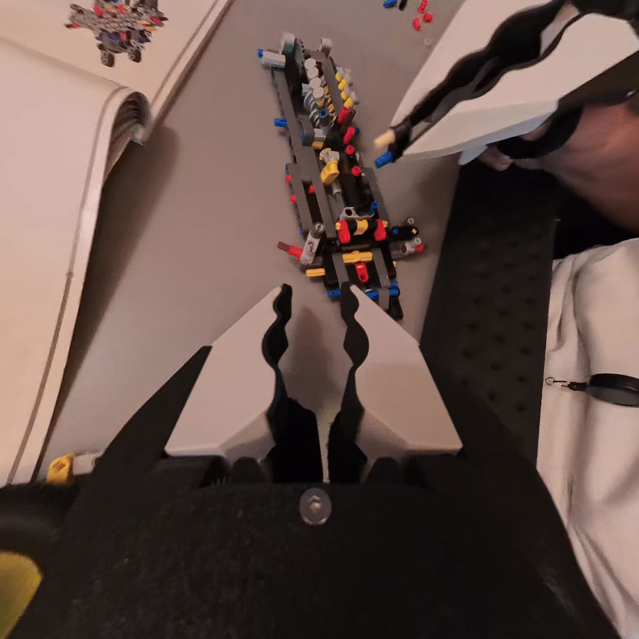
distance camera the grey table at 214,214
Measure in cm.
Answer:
18.1cm.
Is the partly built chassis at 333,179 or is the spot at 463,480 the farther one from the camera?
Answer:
The partly built chassis at 333,179.
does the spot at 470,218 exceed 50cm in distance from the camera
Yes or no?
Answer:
No.
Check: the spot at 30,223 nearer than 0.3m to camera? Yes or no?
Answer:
Yes.
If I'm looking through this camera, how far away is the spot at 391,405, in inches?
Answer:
2.9in.
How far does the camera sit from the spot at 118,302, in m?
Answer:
0.154m.
